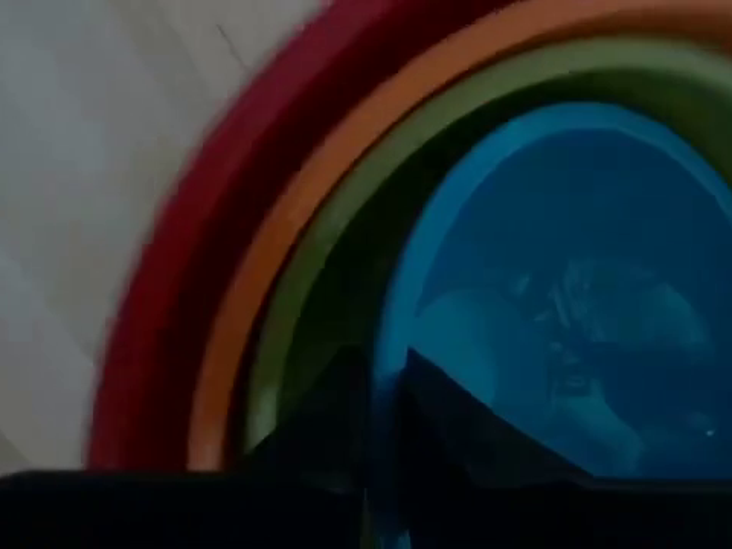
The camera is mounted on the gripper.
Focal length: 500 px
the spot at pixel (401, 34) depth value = 8.7 centimetres.
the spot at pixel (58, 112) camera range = 15.8 centimetres.
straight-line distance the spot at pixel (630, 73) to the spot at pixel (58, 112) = 16.9 centimetres.
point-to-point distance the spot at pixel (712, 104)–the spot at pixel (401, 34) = 9.2 centimetres.
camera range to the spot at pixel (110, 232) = 17.0 centimetres.
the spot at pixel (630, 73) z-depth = 11.6 centimetres.
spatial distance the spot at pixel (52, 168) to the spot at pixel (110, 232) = 2.8 centimetres.
